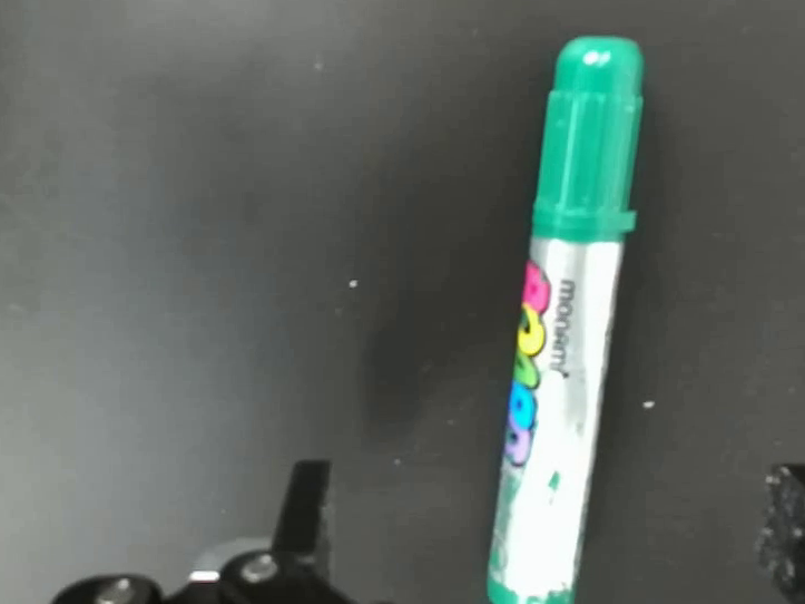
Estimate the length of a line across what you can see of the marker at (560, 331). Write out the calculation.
Physical size ≈ 1.7 cm
Edge pixels: (519, 326), (610, 338)
Size in the image = √((610 - 519)² + (338 - 326)²) = 92 px
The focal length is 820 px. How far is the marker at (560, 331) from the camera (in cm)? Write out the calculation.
Depth = focal length × physical size / size in the image = 820 × 1.7 / 92 = 15.2 cm
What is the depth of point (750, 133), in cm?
15.6
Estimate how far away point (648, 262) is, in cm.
16.6
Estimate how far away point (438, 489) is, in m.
0.184
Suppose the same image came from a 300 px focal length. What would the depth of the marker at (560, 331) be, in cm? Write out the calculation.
Depth = focal length × physical size / size in the image = 300 × 1.7 / 92 = 5.5 cm
